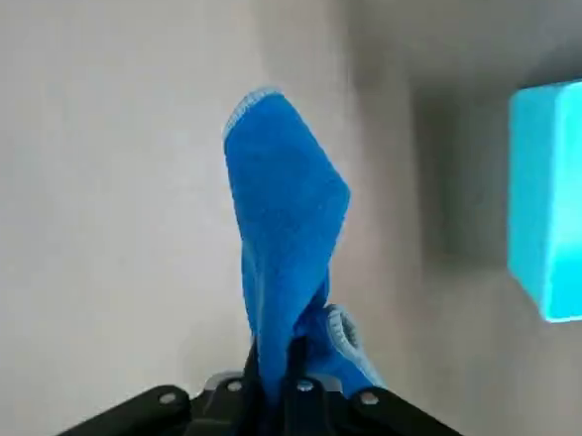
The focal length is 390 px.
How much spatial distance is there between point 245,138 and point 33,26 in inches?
15.13

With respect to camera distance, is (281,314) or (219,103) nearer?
(281,314)

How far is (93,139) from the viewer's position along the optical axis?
0.441 m

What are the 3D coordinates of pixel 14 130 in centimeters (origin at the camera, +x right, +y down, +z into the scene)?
(-31.0, -9.8, 44.0)

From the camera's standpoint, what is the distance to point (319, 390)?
0.342 feet

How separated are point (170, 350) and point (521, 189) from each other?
49.2 centimetres

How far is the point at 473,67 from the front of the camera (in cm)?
40.3

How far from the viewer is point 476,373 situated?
540 millimetres

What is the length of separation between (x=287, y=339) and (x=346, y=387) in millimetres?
45

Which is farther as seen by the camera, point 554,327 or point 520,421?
point 520,421

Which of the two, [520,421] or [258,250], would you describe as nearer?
[258,250]

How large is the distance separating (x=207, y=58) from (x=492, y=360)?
1.774 feet

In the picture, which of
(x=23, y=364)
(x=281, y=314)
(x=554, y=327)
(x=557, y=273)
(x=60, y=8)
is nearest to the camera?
(x=281, y=314)

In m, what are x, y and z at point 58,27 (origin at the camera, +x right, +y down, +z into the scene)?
(-0.238, -0.195, 0.404)

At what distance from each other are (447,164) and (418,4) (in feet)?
0.558

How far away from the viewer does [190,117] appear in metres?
0.430

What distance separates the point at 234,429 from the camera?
0.285 feet

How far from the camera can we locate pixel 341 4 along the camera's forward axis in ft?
1.273

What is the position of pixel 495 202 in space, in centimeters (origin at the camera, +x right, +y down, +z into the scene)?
(24.4, -1.8, 45.1)

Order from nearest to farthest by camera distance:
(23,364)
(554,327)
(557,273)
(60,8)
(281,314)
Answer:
(281,314) → (60,8) → (557,273) → (554,327) → (23,364)

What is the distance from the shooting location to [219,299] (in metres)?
0.509

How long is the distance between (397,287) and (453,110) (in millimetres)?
227

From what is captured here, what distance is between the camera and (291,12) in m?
0.392
